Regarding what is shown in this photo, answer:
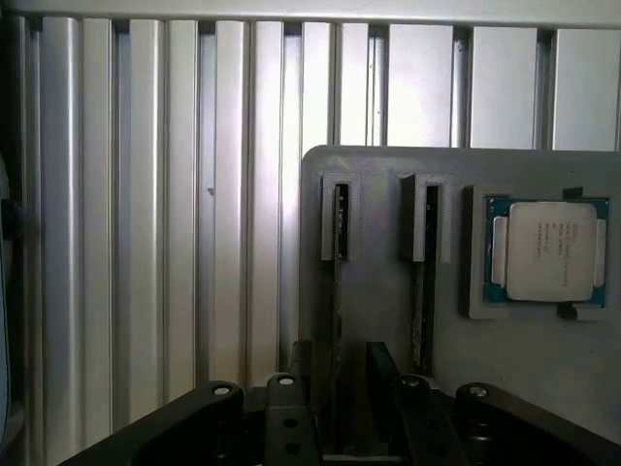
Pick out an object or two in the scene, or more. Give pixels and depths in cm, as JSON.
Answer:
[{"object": "grey holder block", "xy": [384, 291], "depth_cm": 17.3}, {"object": "ram", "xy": [341, 222], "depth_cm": 15.5}, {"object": "processor", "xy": [551, 250], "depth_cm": 16.0}]

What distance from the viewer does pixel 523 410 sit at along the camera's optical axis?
90 millimetres

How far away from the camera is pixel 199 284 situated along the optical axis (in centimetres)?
18.5

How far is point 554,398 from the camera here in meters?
0.175

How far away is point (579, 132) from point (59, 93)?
0.809 ft

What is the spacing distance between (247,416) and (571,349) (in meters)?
0.157

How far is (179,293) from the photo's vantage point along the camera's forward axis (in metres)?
0.183

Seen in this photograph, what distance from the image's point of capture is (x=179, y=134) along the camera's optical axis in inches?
7.09

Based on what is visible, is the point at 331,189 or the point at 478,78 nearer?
the point at 331,189

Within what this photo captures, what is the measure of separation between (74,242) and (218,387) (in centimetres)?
12.4

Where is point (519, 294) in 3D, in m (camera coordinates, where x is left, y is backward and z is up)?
(-0.089, -0.161, -0.024)

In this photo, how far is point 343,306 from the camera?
174 millimetres

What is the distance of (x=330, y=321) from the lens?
0.570 ft

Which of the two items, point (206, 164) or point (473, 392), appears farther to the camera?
point (206, 164)

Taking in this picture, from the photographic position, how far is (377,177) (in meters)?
0.172

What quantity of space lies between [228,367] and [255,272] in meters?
0.048

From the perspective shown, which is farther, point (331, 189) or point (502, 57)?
point (502, 57)

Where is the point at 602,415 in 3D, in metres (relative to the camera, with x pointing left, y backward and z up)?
(-0.136, -0.176, -0.083)
